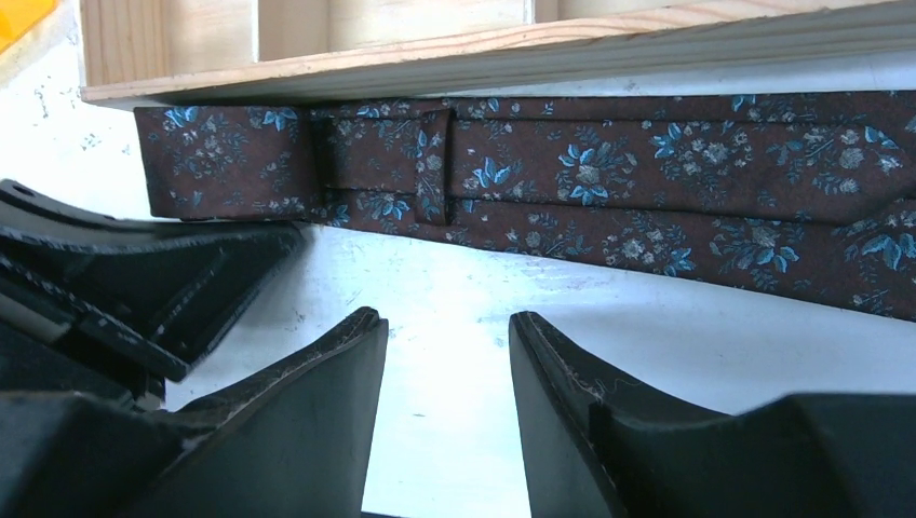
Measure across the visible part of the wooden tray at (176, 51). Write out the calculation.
Physical size ≈ 32.1 cm
Opposite edges: (84, 53), (850, 53)
Size in pixels = 850 - 84 = 766 px
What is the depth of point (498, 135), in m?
0.194
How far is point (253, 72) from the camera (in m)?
0.188
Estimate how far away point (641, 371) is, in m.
0.193
